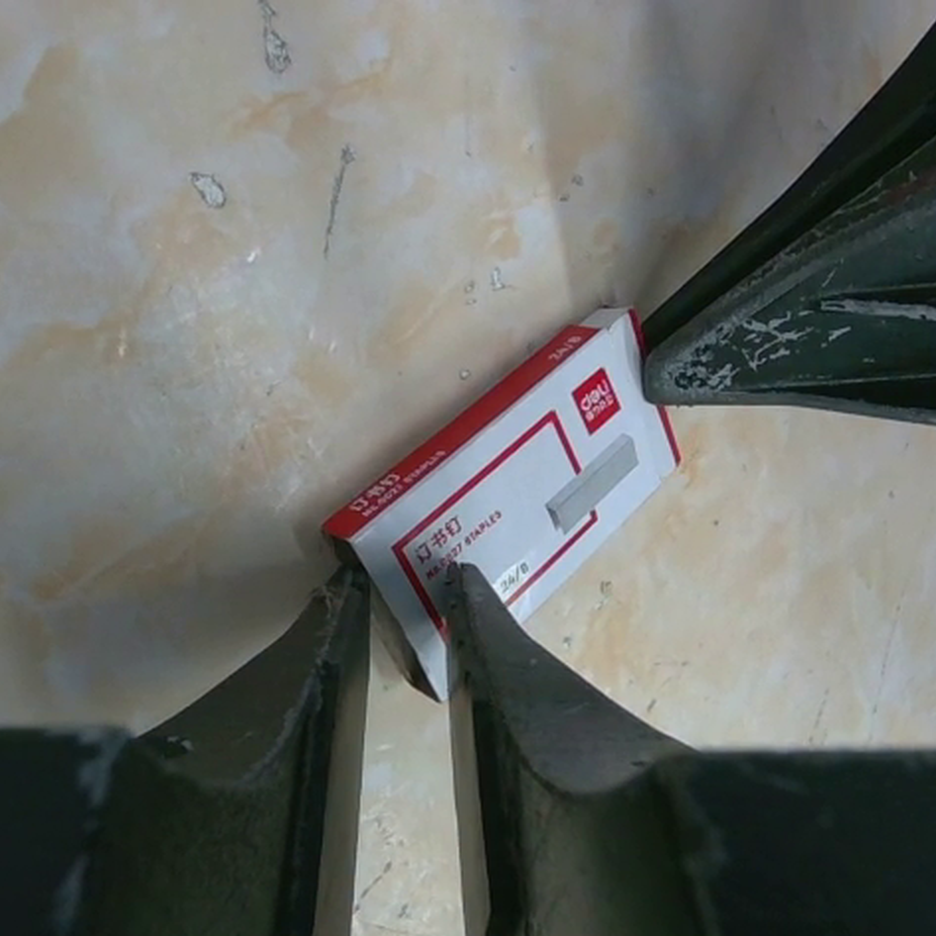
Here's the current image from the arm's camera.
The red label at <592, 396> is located 53 mm from the end effector's fingertips.
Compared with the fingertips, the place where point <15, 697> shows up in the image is lower.
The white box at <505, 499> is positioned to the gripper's right.
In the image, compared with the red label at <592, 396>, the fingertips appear lower.
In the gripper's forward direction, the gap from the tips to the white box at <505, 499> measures 17 mm.
